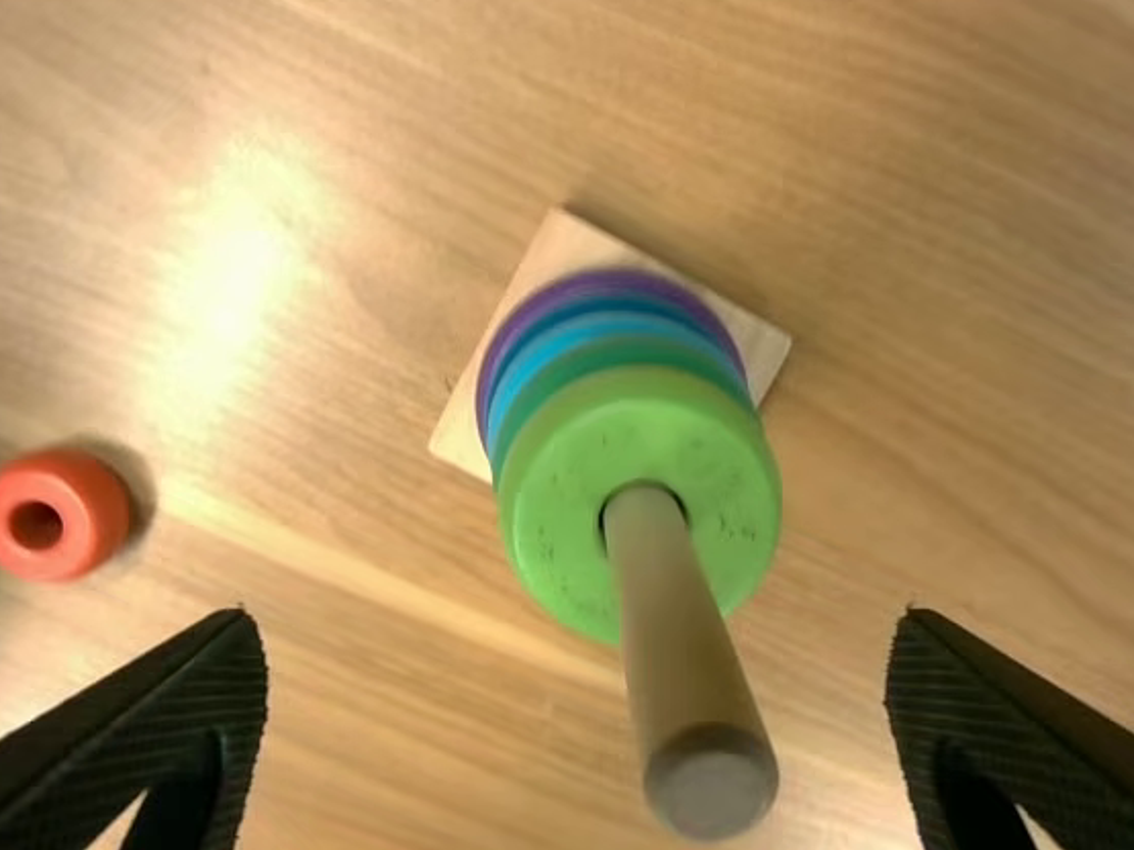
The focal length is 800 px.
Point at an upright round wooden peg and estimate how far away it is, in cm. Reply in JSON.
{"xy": [695, 691], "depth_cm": 9.1}
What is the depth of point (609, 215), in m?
0.25
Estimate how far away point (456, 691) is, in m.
0.28
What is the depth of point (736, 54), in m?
0.24
